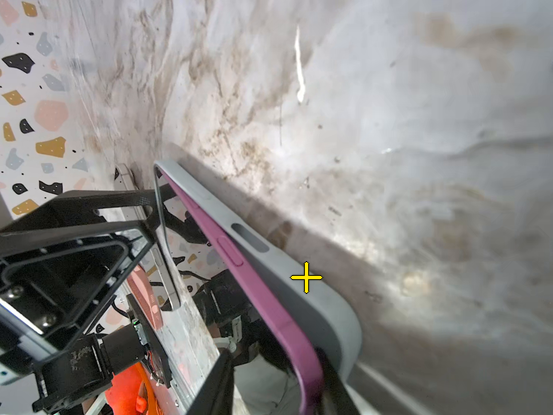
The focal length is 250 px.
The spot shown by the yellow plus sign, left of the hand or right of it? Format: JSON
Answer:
{"answer": "right"}
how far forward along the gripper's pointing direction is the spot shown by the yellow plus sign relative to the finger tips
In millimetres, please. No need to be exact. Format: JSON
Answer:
{"answer_mm": 7}
